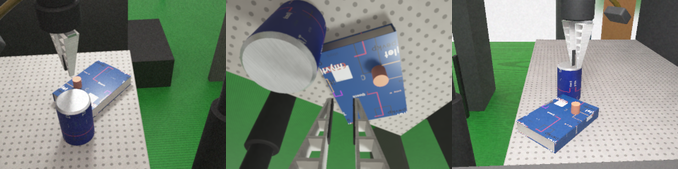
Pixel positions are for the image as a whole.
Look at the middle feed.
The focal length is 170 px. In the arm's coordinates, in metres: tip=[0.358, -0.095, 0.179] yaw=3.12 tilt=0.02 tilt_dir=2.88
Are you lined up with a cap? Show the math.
Cap: at (379, 75)
Going straight down, the gripper lands at: (344, 50)
Offset right in the picture ≈ 0.051 m
Offset up in the picture ≈ -0.029 m
Picture right, in the arm's axes = (cos(yaw), sin(yaw)) = (cos(3.12), sin(3.12)) = (-1.000, 0.022)
Picture up, in the arm's axes = (-sin(yaw), cos(yaw)) = (-0.022, -1.000)
Move = offset right × picture right + offset up × picture up = 0.051 × (-1.000, 0.022) + (-0.029) × (-0.022, -1.000) = (-0.050, 0.030) m
Goal = tip + move = (0.358, -0.095) + (-0.050, 0.030) = (0.308, -0.065) m
Length of the move = √((-0.050)² + 0.030²) = 0.058 m
Lined up (within 0.02 m)? 0.058 ≥ 0.02, so no
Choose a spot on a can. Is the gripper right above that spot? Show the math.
Can: at (286, 48)
Going straight down, the gripper lands at: (344, 50)
Offset right in the picture ≈ -0.051 m
Offset up in the picture ≈ 0.049 m
Picture right, in the arm's axes = (cos(yaw), sin(yaw)) = (cos(3.12), sin(3.12)) = (-1.000, 0.022)
Picture up, in the arm's axes = (-sin(yaw), cos(yaw)) = (-0.022, -1.000)
Move = offset right × picture right + offset up × picture up = -0.051 × (-1.000, 0.022) + 0.049 × (-0.022, -1.000) = (0.050, -0.050) m
Goal = tip + move = (0.358, -0.095) + (0.050, -0.050) = (0.408, -0.145) m
Length of the move = √(0.050² + (-0.050)²) = 0.071 m
Lined up (within 0.02 m)? 0.071 ≥ 0.02, so no
